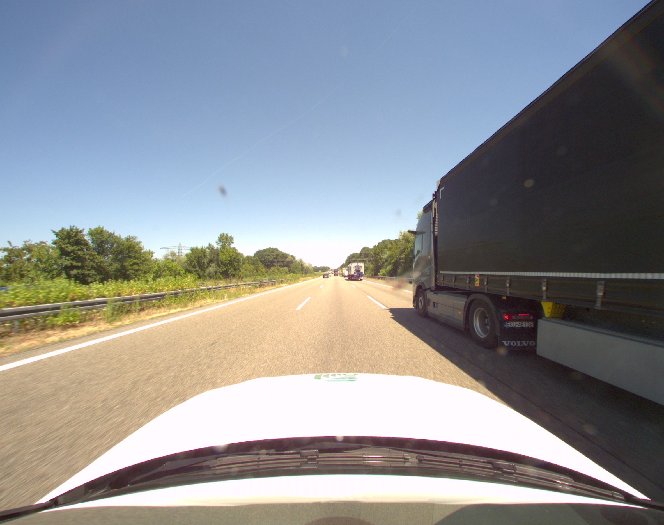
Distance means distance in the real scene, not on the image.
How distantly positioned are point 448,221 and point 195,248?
205 ft

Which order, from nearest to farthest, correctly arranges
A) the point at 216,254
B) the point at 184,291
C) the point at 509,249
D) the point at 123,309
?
the point at 509,249
the point at 123,309
the point at 184,291
the point at 216,254

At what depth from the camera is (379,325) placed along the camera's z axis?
7830mm

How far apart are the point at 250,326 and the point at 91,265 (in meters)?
37.4

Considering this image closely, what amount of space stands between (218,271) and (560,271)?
71.8 m

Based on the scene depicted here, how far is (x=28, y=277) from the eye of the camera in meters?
32.8

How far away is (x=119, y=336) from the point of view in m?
6.97

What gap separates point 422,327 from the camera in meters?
7.41

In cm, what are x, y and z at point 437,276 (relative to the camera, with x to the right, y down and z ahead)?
(307, 40, 785)

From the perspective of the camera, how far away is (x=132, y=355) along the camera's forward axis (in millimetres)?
5290

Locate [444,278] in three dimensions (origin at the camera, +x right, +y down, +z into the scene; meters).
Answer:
(3.08, 0.44, 7.42)

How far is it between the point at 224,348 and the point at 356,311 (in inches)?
241

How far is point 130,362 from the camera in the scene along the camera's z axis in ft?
15.7

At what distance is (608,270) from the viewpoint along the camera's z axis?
2.92m

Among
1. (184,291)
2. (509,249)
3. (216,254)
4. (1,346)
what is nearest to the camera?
(509,249)

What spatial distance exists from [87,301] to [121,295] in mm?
1601

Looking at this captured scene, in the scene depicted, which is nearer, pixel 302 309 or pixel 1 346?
pixel 1 346

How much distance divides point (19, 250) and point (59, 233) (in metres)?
4.28

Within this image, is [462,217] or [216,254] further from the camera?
[216,254]

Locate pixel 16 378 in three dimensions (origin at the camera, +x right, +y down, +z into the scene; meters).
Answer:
(-4.85, 1.76, 4.15)

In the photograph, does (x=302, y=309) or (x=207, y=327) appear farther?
(x=302, y=309)

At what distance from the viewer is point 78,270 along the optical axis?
107ft

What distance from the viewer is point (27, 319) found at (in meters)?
7.21
